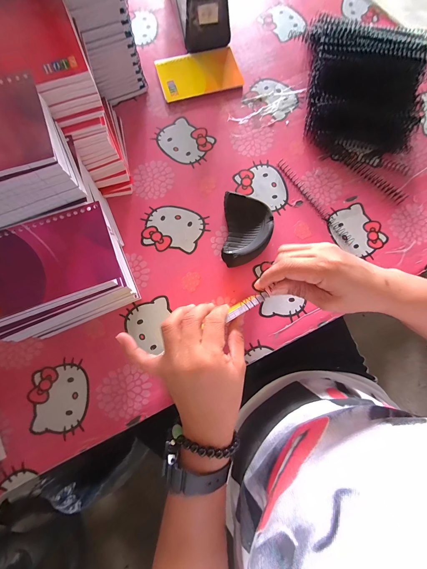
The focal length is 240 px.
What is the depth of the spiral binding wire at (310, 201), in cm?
35.7
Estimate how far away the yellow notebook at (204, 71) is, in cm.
39.6
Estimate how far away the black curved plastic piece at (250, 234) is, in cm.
33.3
